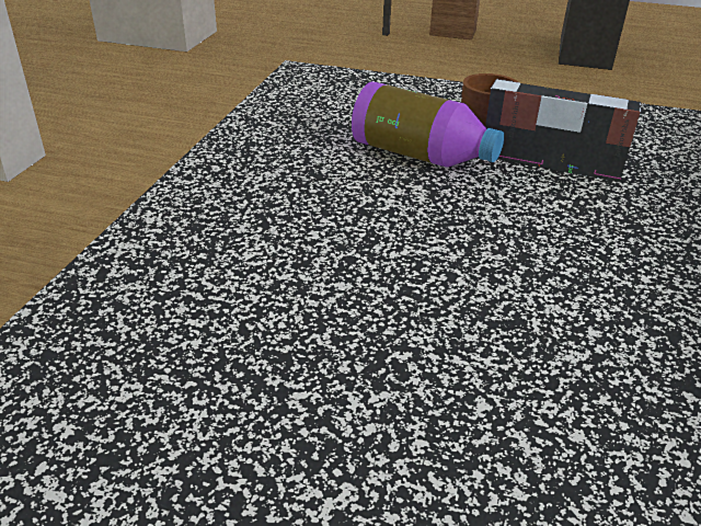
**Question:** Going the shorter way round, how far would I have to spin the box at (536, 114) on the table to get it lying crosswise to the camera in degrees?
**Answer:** 21 deg

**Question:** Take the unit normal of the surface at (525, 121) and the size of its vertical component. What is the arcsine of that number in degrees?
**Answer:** 0 deg

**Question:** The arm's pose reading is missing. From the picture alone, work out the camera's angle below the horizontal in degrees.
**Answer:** 36 deg

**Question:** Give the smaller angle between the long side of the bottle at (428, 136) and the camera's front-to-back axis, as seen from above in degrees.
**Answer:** 60 deg

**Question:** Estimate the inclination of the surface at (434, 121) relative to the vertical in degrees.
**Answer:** 42 deg

